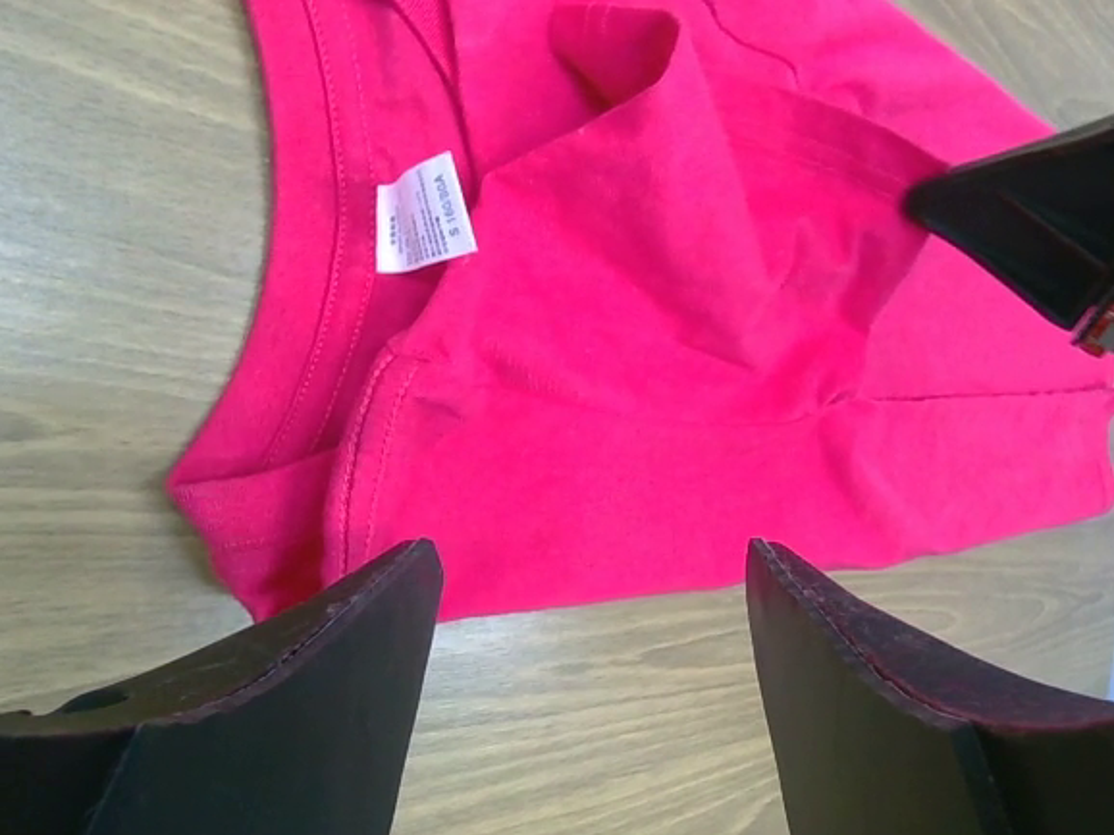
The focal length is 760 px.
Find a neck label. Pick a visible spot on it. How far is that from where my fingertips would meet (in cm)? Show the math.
Where the fingertips would meet: at (591, 556), depth ~ 14.9 cm
Neck label: at (421, 215), depth ~ 20.5 cm
Ahead = object depth - fingertip depth = 20.5 - 14.9 = 5.6 cm
Right of the fingertips ~ -4.9 cm
Down from the fingertips ~ -8.7 cm
Total distance = sqrt(ahead**2 + right**2 + down**2) = sqrt(5.6**2 + (-4.9)**2 + (-8.7)**2) = 11.4 cm
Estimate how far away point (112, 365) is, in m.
0.18
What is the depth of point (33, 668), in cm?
17.5
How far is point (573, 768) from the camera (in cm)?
28.8
